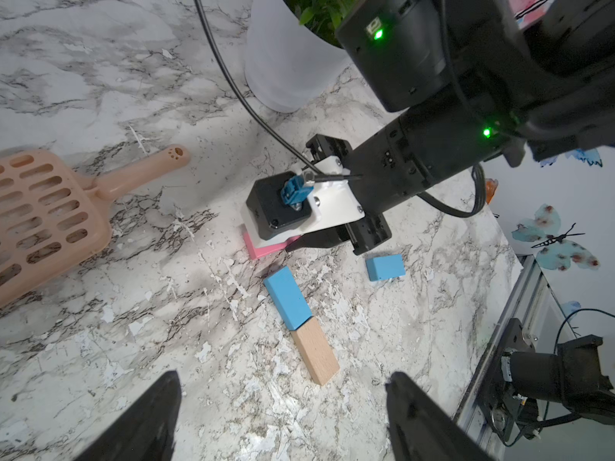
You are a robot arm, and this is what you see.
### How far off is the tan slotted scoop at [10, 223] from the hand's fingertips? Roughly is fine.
I'd put it at 22 centimeters.

